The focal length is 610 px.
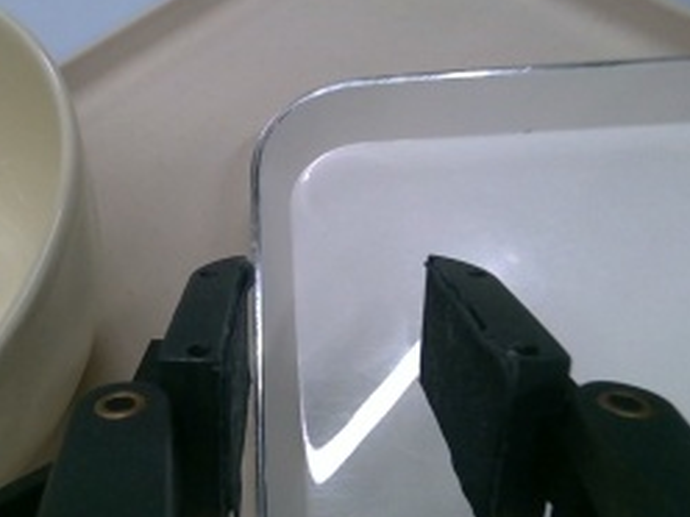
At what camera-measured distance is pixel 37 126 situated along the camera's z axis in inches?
4.88

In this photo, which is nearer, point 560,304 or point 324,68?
point 560,304

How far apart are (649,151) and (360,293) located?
95 mm

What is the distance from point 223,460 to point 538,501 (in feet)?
0.130

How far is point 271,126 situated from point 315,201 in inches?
1.10

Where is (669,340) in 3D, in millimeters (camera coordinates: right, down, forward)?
(76, 19, 151)

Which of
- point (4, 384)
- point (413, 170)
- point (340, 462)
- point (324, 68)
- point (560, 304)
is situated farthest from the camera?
point (324, 68)

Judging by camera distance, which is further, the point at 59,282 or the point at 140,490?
the point at 59,282

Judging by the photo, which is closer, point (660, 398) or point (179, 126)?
point (660, 398)

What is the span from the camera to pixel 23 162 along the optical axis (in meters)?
0.140

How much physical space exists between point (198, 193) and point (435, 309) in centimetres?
9.5

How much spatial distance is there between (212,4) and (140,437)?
7.27 inches

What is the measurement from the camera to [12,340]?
80 millimetres

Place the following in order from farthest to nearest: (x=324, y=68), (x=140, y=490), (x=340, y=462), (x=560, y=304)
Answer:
(x=324, y=68)
(x=560, y=304)
(x=340, y=462)
(x=140, y=490)

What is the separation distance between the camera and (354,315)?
15.1 centimetres

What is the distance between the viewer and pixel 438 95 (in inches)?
7.03

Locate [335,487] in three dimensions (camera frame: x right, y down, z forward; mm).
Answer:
(-2, 49, 129)

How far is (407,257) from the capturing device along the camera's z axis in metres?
0.161

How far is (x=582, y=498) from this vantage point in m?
0.065

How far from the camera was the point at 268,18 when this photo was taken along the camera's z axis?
0.209m

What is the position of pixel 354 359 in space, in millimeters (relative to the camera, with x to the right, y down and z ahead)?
(2, 24, 145)

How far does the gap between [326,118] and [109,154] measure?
66 mm

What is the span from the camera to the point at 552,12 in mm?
213
